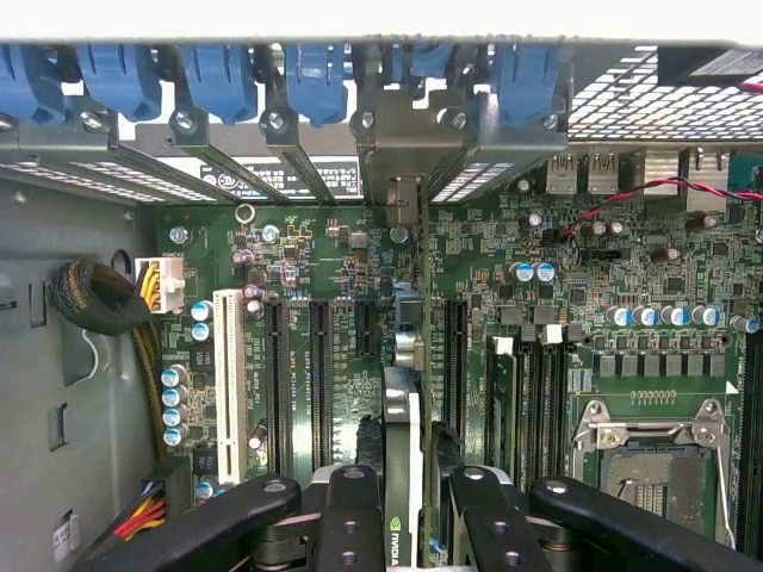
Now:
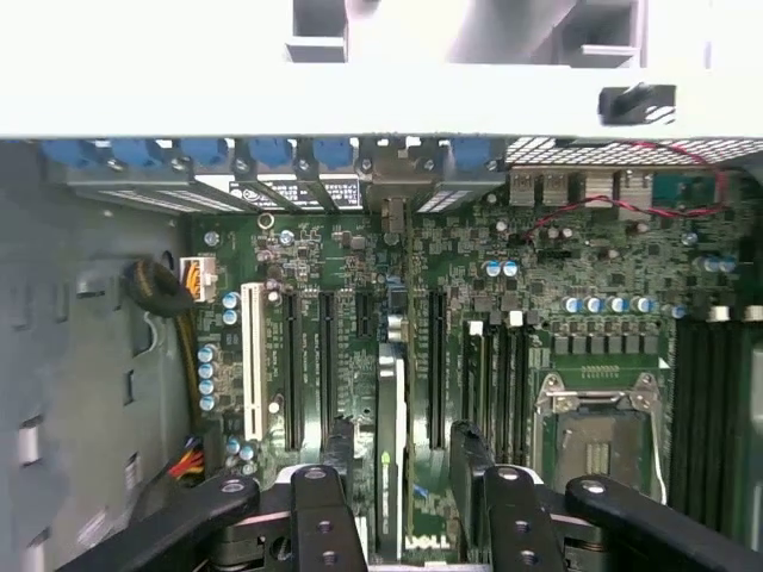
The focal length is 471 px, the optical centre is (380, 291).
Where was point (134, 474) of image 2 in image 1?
[66, 539]
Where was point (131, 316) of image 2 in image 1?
[62, 334]
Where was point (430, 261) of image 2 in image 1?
[447, 263]
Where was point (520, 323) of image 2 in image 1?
[559, 339]
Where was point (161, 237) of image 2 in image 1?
[112, 233]
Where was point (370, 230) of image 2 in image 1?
[372, 225]
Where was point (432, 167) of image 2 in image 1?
[463, 123]
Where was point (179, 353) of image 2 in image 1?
[138, 375]
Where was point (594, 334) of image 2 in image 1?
[647, 352]
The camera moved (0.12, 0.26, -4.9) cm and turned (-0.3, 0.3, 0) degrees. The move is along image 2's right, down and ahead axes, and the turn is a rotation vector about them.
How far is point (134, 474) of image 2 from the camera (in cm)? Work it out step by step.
In image 1: (66, 539)
Lens distortion: small
Corrected for the turn = (66, 539) rotated by (0.3, -0.3, 0) degrees = (63, 537)
Parallax in x = 63 - 134 = -71 px
Pixels from centre = 63 - 380 = -317 px
Depth = (focal length * move right - pixels from centre * move ahead) / parallax = (471 * 0.12 - (-317) * (-4.9)) / (-71) = (56.52 - 1553.3) / (-71) = -1496.78 / (-71) = 21.1 cm
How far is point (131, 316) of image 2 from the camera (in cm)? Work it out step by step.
In image 1: (62, 334)
Lens distortion: small
Corrected for the turn = (62, 334) rotated by (0.3, -0.3, 0) degrees = (59, 332)
Parallax in x = 59 - 131 = -72 px
Pixels from centre = 59 - 380 = -321 px
Depth = (focal length * move right - pixels from centre * move ahead) / parallax = (471 * 0.12 - (-321) * (-4.9)) / (-72) = (56.52 - 1572.9) / (-72) = -1516.38 / (-72) = 21.1 cm
